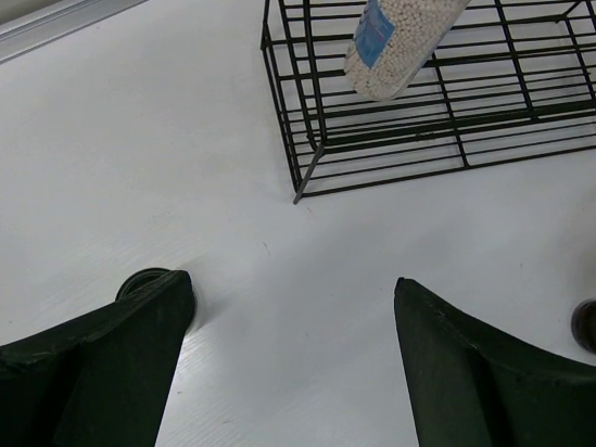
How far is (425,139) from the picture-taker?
510 mm

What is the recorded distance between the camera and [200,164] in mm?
475

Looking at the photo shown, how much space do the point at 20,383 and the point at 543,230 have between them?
576 millimetres

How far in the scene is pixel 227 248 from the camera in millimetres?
459

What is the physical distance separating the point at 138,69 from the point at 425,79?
0.345 meters

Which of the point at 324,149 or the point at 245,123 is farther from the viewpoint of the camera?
the point at 245,123

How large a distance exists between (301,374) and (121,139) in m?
0.318

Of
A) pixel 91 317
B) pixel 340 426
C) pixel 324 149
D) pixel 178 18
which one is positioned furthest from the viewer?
pixel 178 18

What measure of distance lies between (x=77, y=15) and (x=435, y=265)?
499 mm

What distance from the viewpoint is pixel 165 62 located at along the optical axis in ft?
1.623

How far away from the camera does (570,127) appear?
55.8 cm

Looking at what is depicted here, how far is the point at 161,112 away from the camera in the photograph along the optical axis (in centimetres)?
48.1

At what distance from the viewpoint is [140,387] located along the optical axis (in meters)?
0.107

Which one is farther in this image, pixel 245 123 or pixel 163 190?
pixel 245 123

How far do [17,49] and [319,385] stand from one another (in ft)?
1.602

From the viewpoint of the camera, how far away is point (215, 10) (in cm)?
51.9

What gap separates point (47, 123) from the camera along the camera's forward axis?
460 millimetres

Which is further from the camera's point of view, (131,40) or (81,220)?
(131,40)

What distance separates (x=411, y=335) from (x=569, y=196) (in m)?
0.525

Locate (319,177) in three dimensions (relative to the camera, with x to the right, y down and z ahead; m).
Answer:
(0.025, -0.052, 0.487)

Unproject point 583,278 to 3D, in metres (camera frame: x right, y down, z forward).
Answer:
(0.355, 0.068, 0.516)

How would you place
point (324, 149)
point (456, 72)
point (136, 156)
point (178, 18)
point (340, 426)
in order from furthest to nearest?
point (456, 72) > point (178, 18) > point (136, 156) > point (340, 426) > point (324, 149)

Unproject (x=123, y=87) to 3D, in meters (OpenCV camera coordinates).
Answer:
(-0.194, -0.152, 0.481)
